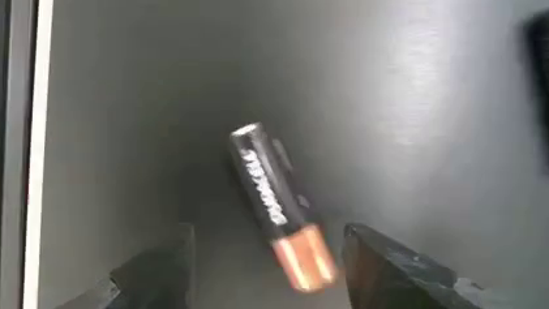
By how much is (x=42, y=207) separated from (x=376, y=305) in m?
0.114

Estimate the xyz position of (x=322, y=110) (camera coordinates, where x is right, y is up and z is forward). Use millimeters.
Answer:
(15, 14, 138)

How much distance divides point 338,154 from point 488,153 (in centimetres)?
4.6

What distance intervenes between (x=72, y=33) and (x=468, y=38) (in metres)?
0.125

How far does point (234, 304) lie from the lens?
14.1 cm

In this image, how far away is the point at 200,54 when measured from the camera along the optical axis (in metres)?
0.137

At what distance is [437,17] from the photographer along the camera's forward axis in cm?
13.6

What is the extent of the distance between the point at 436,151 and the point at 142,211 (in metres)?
0.097

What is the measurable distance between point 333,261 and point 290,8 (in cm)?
8.2

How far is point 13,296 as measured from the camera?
0.459ft

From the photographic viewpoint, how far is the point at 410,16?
136 millimetres

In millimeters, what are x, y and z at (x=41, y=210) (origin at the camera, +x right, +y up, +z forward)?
(-81, -19, 139)

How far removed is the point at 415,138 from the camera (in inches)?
5.46

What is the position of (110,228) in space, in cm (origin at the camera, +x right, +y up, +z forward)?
(-5.7, -2.6, 14.0)

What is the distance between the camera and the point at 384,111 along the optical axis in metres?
0.138

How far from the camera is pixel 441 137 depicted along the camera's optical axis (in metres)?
0.138

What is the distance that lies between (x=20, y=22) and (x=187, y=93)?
6.2 centimetres

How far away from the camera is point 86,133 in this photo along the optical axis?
137mm
